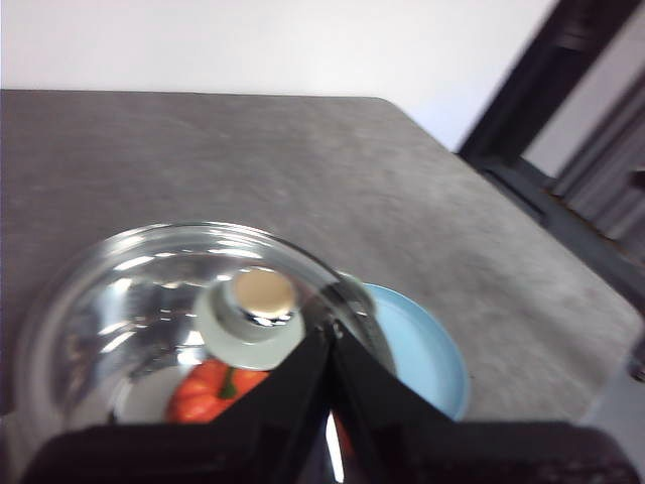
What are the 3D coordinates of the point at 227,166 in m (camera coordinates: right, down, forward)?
(-0.158, -0.116, 0.703)

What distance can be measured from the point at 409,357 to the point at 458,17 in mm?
923

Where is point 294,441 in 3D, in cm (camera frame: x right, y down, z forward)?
(-0.6, 3.4, 7.9)

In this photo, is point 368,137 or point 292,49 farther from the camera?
point 368,137

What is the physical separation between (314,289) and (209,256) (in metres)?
0.093

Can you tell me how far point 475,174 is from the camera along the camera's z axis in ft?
3.428

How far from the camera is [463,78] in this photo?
52.39 inches

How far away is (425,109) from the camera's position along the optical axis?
4.350ft

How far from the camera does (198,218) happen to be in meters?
0.592

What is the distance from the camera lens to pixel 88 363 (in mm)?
311

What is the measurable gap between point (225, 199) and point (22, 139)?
0.840ft

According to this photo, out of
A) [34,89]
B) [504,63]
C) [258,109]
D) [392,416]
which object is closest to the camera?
[392,416]

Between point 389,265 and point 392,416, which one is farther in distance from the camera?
point 389,265

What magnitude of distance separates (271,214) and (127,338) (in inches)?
13.35

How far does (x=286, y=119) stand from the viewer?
0.893 metres

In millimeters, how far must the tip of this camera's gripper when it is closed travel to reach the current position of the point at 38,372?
209

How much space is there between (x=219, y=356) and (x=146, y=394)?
14.4cm

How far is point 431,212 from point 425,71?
0.540 metres

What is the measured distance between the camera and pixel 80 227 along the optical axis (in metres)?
0.509

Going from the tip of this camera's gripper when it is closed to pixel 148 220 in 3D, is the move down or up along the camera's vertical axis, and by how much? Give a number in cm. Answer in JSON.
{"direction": "up", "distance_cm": 5.4}

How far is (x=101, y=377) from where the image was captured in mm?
330

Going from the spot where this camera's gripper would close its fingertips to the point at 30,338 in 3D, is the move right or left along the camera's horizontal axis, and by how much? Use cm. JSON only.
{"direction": "left", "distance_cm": 17.1}

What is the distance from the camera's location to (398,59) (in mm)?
1106

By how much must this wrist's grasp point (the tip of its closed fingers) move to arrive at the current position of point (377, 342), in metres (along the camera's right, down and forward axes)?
(0.038, 0.053, 0.233)

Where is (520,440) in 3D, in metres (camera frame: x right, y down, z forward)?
(0.023, 0.023, 0.054)

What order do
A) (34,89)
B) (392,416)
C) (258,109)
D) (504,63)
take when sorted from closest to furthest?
1. (392,416)
2. (34,89)
3. (258,109)
4. (504,63)

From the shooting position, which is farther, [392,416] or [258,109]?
[258,109]
